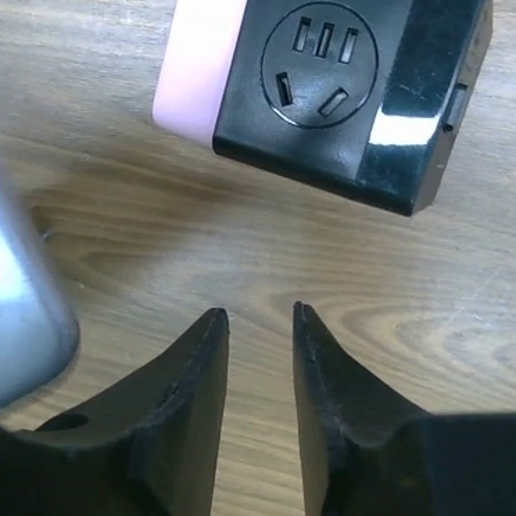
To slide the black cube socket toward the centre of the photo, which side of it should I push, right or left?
right

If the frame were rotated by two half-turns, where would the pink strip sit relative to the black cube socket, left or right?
left

